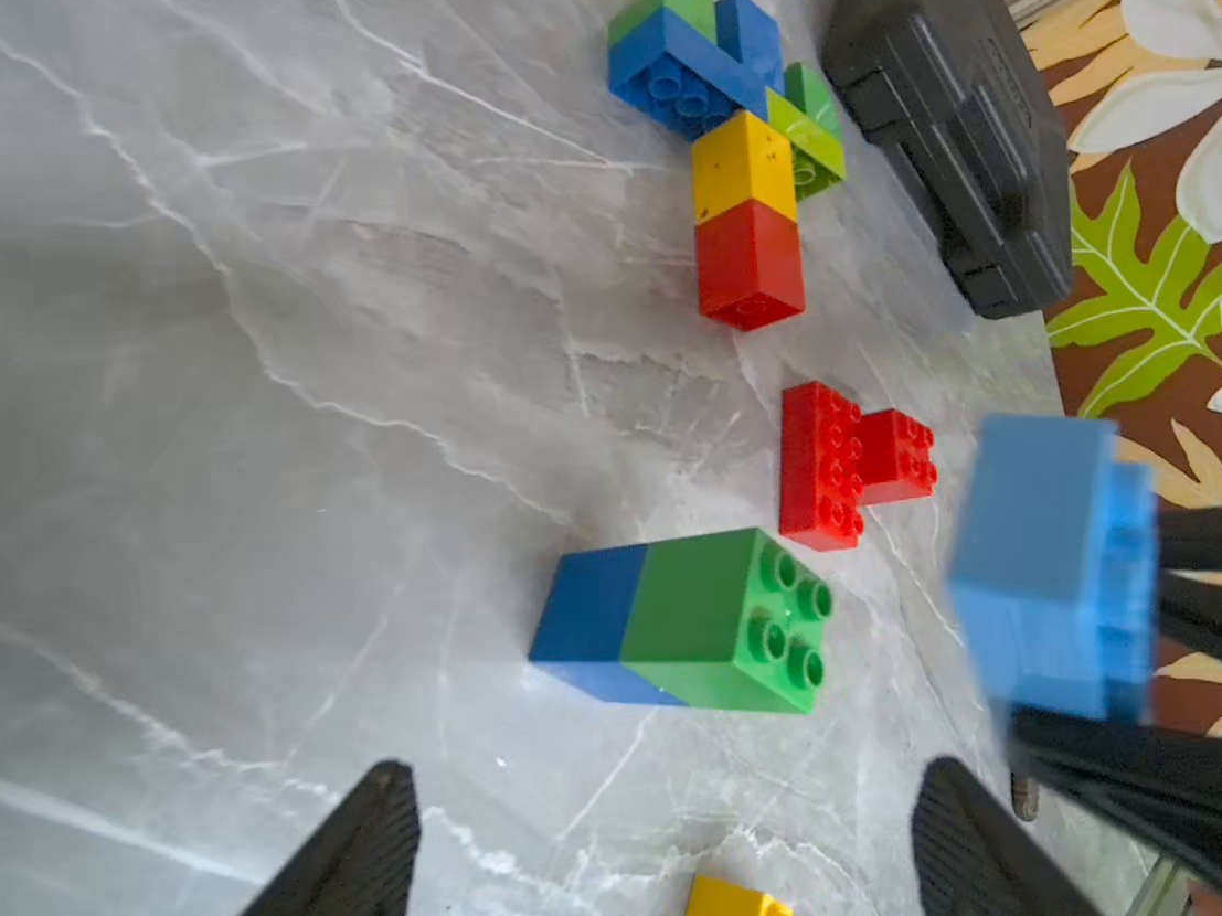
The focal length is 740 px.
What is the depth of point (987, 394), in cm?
53.0
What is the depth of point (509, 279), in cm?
24.0
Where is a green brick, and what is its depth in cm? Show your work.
Pixel: (724, 629)
Opposite edges: (633, 608), (823, 628)
Apparent span = sqrt((823 - 633)^2 + (628 - 608)^2) = 191 px
True span: about 4.8 cm
Depth = focal length * true span / apparent span = 740 * 4.8 / 191 = 18.6 cm
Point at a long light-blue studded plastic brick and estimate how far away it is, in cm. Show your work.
Pixel: (1056, 538)
Opposite edges: (1046, 708), (1060, 418)
Apparent span = sqrt((1060 - 1046)^2 + (708 - 418)^2) = 290 px
True span: about 4.4 cm
Depth = focal length * true span / apparent span = 740 * 4.4 / 290 = 11.2 cm
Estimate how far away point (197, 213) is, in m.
0.176
